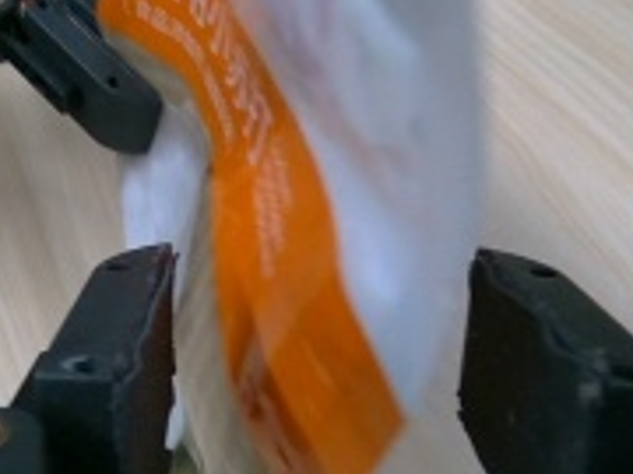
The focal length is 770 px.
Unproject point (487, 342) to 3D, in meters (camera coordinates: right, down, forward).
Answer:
(0.021, 0.013, 0.097)

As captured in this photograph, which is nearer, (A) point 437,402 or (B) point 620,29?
(A) point 437,402

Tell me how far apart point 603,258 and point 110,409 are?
19.4 centimetres

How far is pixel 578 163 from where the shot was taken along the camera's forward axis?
0.851 feet

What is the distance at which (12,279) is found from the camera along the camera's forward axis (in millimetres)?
264

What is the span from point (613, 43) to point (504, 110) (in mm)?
52

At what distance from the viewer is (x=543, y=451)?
0.083 meters

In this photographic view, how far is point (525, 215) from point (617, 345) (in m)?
0.174

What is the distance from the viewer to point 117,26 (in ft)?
0.526

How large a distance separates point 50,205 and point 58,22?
0.119 m

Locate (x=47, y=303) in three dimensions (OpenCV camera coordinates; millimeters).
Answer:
(-93, 23, 255)

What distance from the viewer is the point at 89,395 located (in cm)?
6.9

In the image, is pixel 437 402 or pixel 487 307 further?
pixel 437 402

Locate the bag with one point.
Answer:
[293, 180]

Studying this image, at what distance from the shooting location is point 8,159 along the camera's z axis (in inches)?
12.16

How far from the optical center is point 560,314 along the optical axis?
0.280 ft

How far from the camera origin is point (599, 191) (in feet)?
0.821

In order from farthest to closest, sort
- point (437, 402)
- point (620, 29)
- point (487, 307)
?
point (620, 29) → point (437, 402) → point (487, 307)
